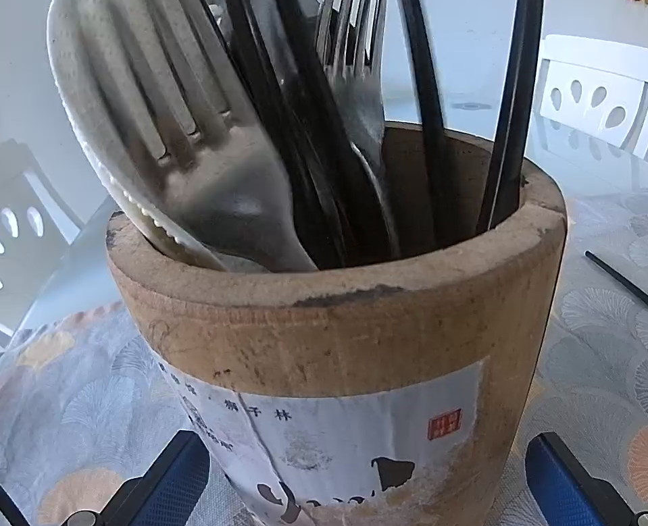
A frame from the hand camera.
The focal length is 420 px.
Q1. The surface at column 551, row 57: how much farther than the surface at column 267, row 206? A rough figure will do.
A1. 0.63 m

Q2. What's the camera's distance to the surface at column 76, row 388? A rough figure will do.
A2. 0.21 m

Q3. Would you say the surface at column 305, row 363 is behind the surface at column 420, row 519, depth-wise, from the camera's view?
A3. no

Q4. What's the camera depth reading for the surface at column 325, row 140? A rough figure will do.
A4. 0.10 m

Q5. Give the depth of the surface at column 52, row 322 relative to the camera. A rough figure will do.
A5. 0.29 m

